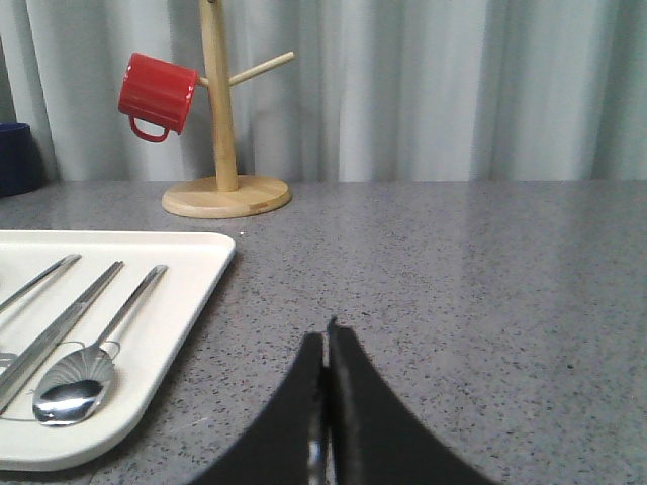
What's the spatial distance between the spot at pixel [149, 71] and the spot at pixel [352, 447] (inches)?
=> About 19.8 inches apart.
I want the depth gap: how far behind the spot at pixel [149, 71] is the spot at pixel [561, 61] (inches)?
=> Approximately 4.6 inches.
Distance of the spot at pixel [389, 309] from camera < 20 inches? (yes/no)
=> yes
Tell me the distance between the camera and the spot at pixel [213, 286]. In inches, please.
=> The camera is 14.2 inches from the spot at pixel [213, 286].
